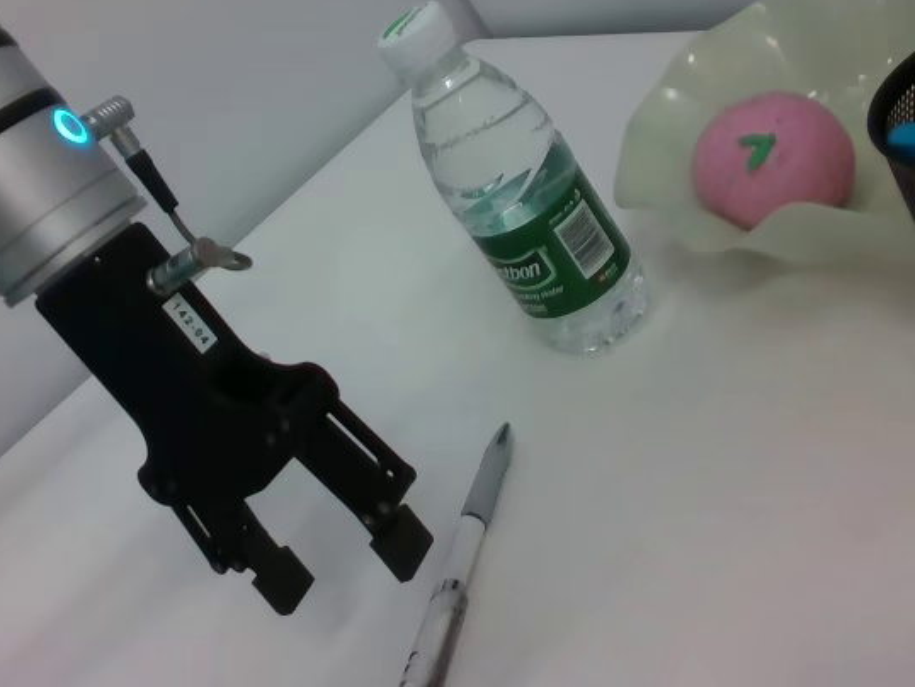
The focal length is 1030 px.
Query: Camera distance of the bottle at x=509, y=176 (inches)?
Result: 17.3 inches
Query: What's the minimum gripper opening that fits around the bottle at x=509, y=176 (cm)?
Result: 5.8 centimeters
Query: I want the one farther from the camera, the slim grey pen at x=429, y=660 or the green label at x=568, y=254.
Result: the green label
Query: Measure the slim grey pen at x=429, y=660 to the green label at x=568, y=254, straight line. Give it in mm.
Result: 181 millimeters
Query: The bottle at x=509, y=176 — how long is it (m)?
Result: 0.180 meters
